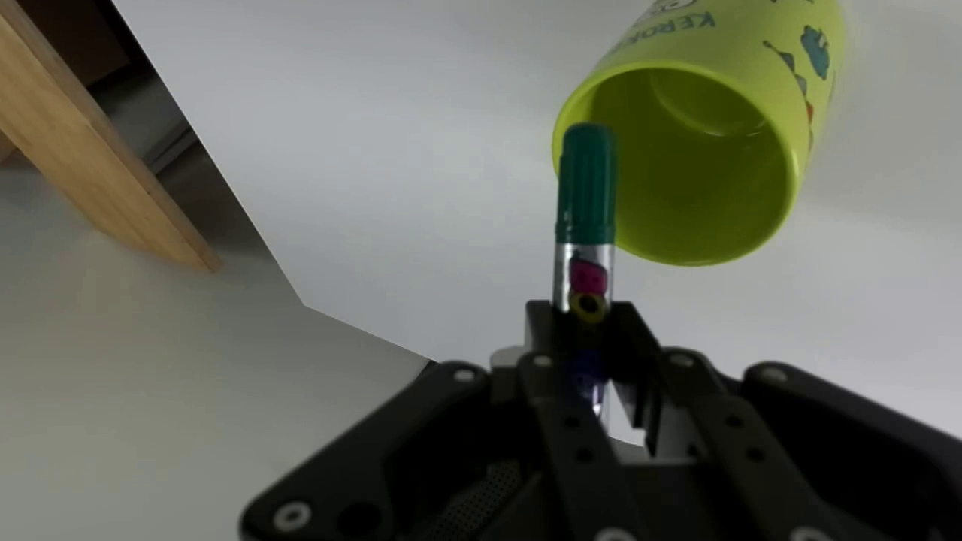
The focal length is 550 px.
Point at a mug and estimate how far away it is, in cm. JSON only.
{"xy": [688, 180], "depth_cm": 25.2}
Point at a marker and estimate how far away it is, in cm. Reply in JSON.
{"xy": [585, 188], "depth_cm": 15.7}
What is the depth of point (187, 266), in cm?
126.0
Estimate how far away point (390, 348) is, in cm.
110.4
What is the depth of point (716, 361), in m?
0.400
